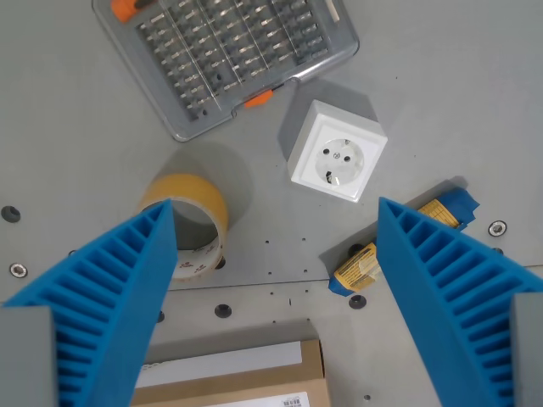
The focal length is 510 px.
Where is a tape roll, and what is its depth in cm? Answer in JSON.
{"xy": [187, 188], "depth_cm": 44.2}
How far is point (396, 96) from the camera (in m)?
0.441
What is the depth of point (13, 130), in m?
0.447
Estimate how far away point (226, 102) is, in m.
0.424
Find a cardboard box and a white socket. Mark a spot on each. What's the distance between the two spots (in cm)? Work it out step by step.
Cardboard box: pixel (299, 381), depth ≈ 49.9 cm
White socket: pixel (340, 144), depth ≈ 42.3 cm
Offset across the image ≈ 22.3 cm
Depth offset = 49.9 − 42.3 = 7.6 cm
Distance = √(offset across the image² + depth offset²) = √(22.3² + 7.6²) = 23.6 cm
